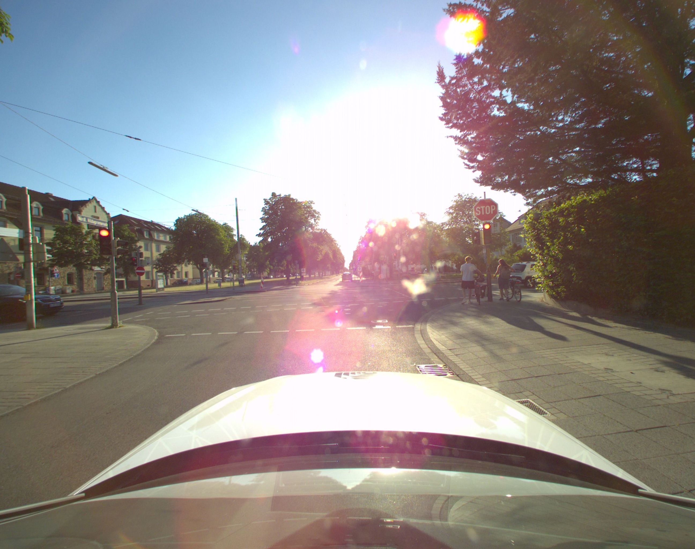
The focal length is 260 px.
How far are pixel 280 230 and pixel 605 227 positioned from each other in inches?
1386

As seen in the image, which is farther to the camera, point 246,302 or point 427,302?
point 246,302

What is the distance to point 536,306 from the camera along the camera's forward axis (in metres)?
8.12

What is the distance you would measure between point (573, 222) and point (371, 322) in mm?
5742

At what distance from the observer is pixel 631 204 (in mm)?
5136

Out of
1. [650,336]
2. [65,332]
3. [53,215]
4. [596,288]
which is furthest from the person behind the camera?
[53,215]

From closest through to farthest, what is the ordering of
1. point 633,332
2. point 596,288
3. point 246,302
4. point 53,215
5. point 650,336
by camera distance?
1. point 650,336
2. point 633,332
3. point 596,288
4. point 246,302
5. point 53,215

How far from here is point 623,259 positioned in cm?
547

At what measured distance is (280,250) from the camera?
35.8 meters

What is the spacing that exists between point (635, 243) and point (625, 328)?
66.7 inches

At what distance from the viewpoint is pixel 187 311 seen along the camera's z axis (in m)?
11.9

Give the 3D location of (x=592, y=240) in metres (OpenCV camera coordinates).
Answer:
(5.41, -0.72, 5.86)

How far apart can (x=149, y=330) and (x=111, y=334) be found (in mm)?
879

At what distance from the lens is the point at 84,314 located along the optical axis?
42.1 ft

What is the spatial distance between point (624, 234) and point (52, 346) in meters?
12.4

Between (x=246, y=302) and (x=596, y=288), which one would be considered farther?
(x=246, y=302)

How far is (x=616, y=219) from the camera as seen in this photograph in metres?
5.43

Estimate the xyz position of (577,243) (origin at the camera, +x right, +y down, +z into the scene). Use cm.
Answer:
(551, -71, 637)

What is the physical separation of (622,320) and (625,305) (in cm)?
32

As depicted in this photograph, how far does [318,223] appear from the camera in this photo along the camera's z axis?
1944 inches

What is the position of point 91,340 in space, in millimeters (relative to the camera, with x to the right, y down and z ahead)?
(-6390, 1622, 6361)

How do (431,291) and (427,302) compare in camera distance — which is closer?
(427,302)

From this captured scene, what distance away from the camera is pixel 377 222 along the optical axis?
46.4m
